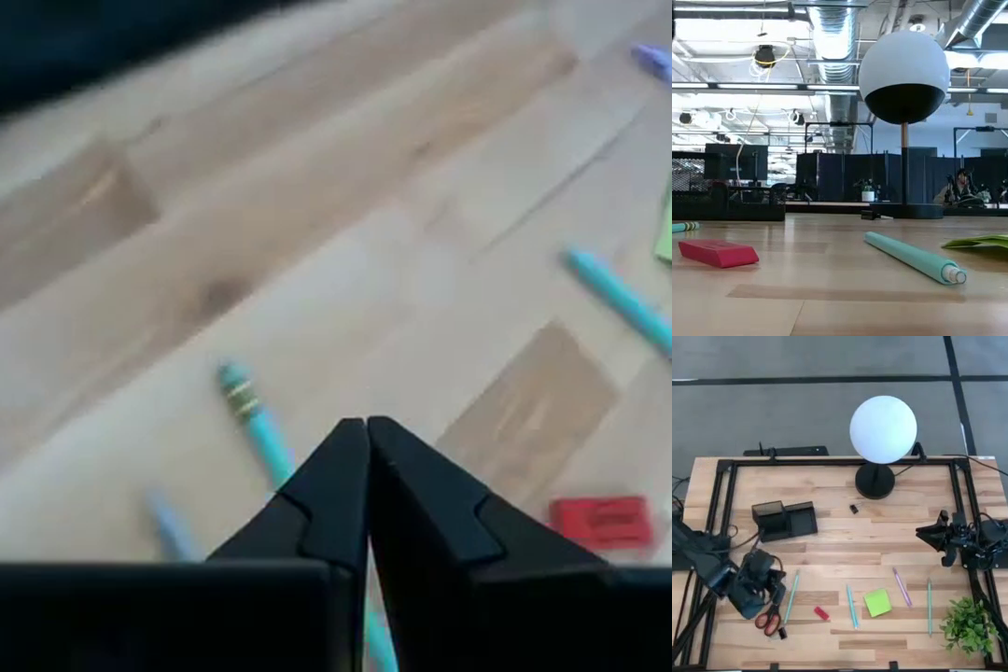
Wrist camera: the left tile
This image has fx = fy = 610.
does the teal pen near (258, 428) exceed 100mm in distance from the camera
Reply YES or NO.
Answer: YES
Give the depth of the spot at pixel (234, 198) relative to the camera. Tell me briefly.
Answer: 238mm or so.
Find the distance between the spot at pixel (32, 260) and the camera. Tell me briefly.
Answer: 201mm or so.
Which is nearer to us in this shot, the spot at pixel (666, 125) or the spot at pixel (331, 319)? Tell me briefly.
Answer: The spot at pixel (331, 319).
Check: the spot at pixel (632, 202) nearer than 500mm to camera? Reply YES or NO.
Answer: YES
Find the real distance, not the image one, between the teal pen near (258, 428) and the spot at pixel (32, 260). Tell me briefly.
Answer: The distance is about 96mm.
